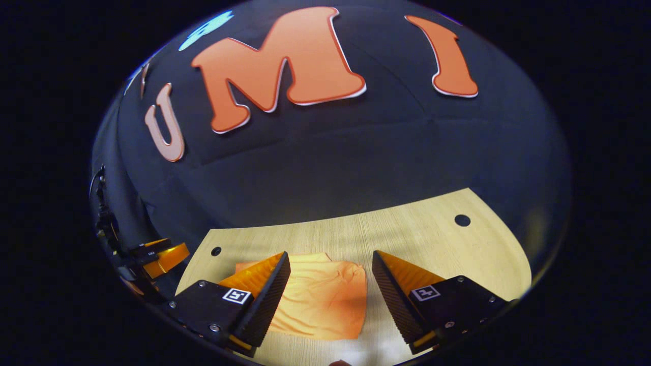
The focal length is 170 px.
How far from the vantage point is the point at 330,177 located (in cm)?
39.4

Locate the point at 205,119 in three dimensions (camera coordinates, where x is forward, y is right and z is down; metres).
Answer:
(0.279, -0.293, -0.185)

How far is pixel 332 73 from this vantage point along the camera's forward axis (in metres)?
0.23

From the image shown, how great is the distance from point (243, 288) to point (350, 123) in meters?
0.33

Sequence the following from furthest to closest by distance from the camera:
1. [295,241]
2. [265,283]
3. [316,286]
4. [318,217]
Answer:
[318,217]
[295,241]
[316,286]
[265,283]

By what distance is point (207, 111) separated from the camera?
26.4 cm

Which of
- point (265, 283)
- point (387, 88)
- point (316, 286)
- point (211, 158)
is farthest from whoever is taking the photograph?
point (211, 158)

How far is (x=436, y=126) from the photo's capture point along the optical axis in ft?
0.94

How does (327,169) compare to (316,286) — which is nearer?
(316,286)

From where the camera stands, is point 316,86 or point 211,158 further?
point 211,158

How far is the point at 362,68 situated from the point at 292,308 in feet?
1.81

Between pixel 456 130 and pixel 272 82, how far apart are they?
436 millimetres

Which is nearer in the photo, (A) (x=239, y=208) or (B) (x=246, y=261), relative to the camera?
(B) (x=246, y=261)

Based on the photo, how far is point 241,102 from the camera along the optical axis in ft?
0.86

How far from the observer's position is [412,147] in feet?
1.08

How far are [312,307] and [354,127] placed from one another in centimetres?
42.5

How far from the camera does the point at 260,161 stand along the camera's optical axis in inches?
14.42

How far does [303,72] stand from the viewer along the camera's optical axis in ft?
0.75

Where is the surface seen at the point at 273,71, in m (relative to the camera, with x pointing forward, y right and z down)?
(0.222, -0.100, -0.250)

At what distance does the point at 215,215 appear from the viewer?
0.52m

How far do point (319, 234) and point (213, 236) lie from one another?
458 mm

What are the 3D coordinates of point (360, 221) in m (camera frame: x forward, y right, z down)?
(0.457, 0.098, 0.114)

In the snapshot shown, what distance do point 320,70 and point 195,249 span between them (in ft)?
2.84
